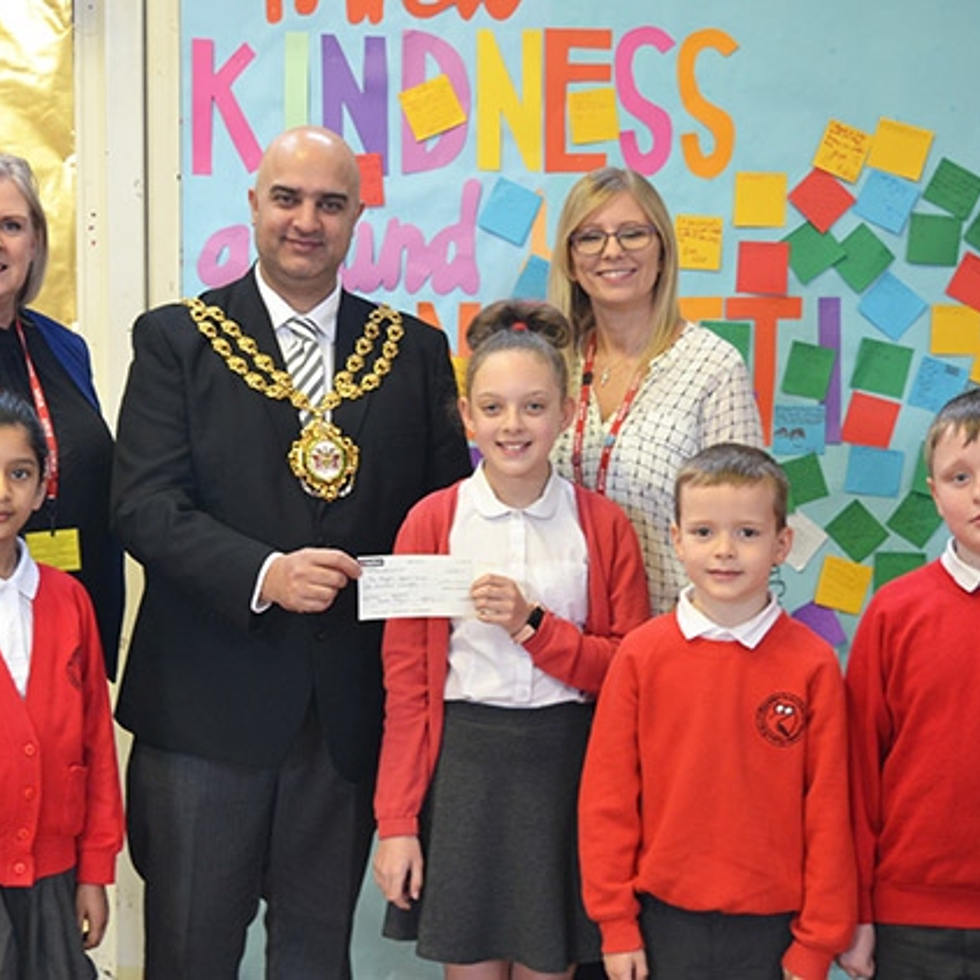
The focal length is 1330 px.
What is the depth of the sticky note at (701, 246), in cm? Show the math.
Edges: (698, 215), (698, 271)
Physical size ~ 13.7 cm
Size in the image = 271 - 215 = 56 px
Distance from the camera = focal length * physical size / size in the image = 1330 * 13.7 / 56 = 325.4 cm
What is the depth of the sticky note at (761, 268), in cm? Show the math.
Edges: (761, 241), (761, 295)
Physical size ~ 13.0 cm
Size in the image = 295 - 241 = 54 px
Distance from the camera = focal length * physical size / size in the image = 1330 * 13.0 / 54 = 320.2 cm
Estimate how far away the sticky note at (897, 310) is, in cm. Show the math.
Edges: (869, 286), (912, 326)
Physical size ~ 14.3 cm
Size in the image = sqrt((912 - 869)**2 + (326 - 286)**2) = 59 px
Distance from the camera = focal length * physical size / size in the image = 1330 * 14.3 / 59 = 322.4 cm
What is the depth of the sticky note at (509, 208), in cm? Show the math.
Edges: (521, 184), (496, 237)
Physical size ~ 14.3 cm
Size in the image = sqrt((521 - 496)**2 + (237 - 184)**2) = 59 px
Distance from the camera = focal length * physical size / size in the image = 1330 * 14.3 / 59 = 322.4 cm
